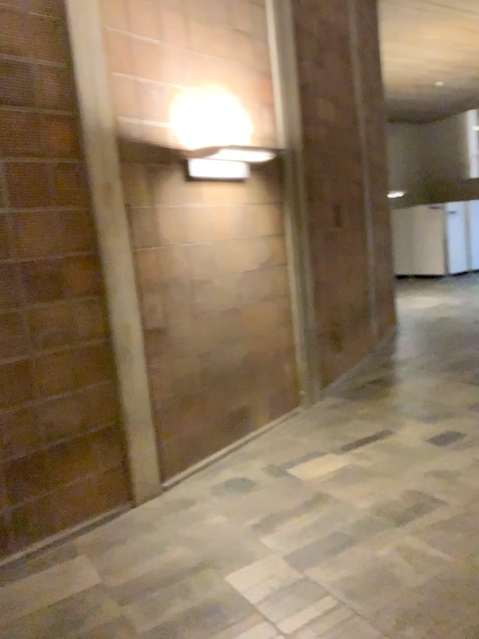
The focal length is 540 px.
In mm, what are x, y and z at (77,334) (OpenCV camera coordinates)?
(-917, 95, 3021)

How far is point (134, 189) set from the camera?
10.7ft

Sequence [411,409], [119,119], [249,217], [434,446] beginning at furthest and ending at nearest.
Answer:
[411,409] > [249,217] > [434,446] > [119,119]

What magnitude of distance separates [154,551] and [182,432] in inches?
38.6

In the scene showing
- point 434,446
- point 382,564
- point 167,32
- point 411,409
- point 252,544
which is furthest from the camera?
point 411,409

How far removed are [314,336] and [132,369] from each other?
2.12m

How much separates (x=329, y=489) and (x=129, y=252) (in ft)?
6.13

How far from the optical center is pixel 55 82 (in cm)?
288

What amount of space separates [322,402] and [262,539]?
2198 mm

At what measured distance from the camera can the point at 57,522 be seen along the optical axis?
117 inches

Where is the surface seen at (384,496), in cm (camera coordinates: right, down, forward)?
(83, 103, 309)

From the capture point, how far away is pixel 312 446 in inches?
154

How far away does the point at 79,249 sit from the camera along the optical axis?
3.01 m

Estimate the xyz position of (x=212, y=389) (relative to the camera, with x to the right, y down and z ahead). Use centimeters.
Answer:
(-21, 52, 389)

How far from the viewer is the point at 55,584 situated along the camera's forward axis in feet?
8.50

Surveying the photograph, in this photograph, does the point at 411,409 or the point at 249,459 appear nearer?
the point at 249,459

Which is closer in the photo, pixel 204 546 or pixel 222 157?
pixel 204 546

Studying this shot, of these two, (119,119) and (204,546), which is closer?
(204,546)

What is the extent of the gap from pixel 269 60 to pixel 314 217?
1.37 meters

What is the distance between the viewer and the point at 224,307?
397cm

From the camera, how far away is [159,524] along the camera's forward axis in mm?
3037

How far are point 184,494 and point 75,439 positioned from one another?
0.80m

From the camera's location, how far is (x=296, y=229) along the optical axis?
4.69m
